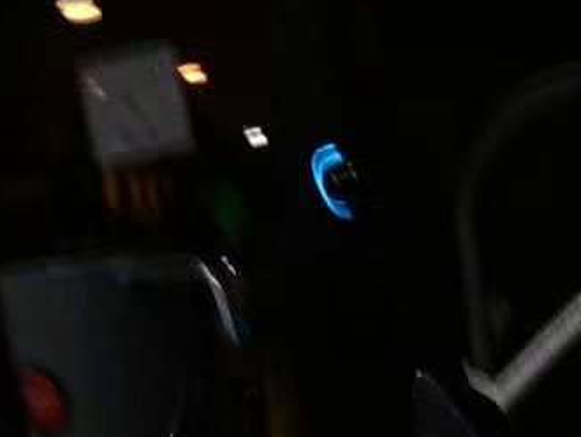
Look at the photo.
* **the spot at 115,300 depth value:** 15.8 in
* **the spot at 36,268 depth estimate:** 16.0 in
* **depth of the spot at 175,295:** 16.8 in
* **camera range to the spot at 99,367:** 15.7 in
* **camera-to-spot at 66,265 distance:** 15.9 in
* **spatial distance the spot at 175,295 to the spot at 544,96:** 9.6 in
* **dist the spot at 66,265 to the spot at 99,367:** 2.4 in
